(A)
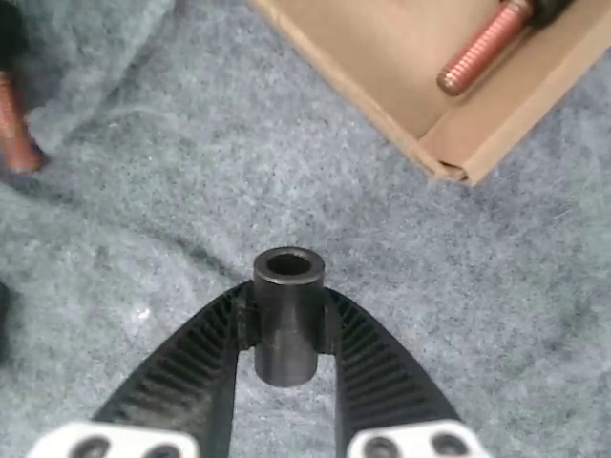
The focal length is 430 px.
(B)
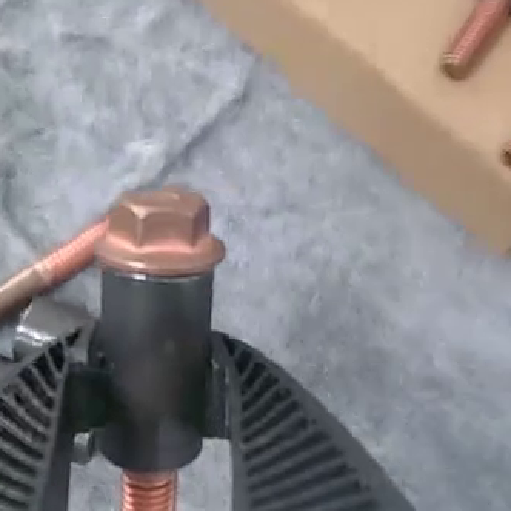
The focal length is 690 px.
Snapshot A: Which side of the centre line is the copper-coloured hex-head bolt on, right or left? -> right
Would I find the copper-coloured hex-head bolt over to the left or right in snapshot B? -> left
